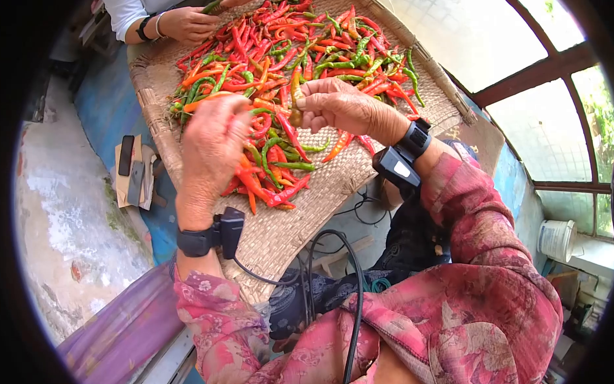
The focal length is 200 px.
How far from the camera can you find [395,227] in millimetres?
394

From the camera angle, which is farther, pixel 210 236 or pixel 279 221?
pixel 279 221

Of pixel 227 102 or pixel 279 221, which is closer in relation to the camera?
pixel 227 102

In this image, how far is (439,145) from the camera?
8.93 inches

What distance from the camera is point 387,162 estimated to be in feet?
0.76

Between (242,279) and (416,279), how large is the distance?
0.27 metres

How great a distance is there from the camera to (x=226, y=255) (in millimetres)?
251

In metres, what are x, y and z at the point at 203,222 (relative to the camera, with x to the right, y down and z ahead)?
(-0.117, 0.034, 0.205)

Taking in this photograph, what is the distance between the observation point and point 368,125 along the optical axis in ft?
0.81

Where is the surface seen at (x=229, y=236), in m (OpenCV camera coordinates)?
(-0.098, 0.055, 0.236)

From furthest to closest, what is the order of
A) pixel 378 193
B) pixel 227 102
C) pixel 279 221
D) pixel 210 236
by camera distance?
1. pixel 378 193
2. pixel 279 221
3. pixel 210 236
4. pixel 227 102

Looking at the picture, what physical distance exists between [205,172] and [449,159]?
11.65 inches

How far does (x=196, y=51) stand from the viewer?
1.207 feet

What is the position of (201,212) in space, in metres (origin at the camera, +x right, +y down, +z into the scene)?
(-0.116, 0.022, 0.199)

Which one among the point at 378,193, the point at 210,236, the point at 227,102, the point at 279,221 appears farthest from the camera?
the point at 378,193

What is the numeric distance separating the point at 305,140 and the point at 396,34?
1.183 feet

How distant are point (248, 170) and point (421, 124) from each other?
0.26m

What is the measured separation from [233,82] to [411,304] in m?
0.46

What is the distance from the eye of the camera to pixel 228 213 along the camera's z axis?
9.43 inches

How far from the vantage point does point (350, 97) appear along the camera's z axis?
22.1cm

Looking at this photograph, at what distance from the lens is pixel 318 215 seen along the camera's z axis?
35.4cm

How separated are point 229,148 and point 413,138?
22.1 cm
